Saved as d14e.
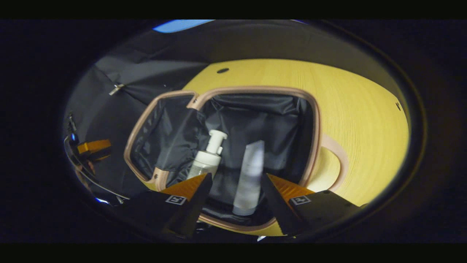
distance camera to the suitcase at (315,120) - 5 inches.
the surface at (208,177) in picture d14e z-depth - 6 inches.
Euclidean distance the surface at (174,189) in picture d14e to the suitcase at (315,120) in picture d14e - 8 inches.
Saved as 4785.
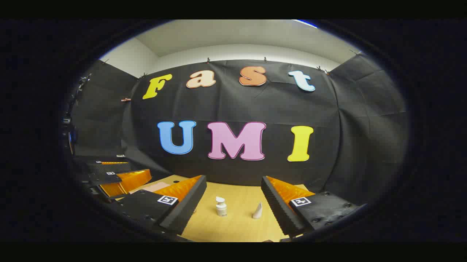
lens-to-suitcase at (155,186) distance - 24 inches.
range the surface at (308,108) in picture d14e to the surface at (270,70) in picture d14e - 8 inches.
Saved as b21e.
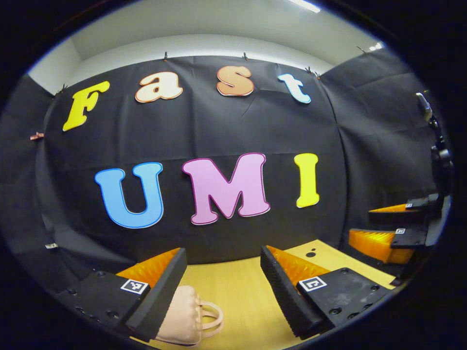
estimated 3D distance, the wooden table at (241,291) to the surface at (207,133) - 31 inches.
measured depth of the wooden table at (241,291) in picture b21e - 19 inches.
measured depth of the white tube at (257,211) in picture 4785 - 15 inches.
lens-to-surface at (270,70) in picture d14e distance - 10 inches.
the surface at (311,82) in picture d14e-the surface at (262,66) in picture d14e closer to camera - The surface at (311,82) in picture d14e.
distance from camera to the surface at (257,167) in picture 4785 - 27 inches.
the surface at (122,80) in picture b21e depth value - 22 inches.
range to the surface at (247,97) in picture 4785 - 25 inches.
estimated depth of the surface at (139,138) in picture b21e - 23 inches.
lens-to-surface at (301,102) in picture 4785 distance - 23 inches.
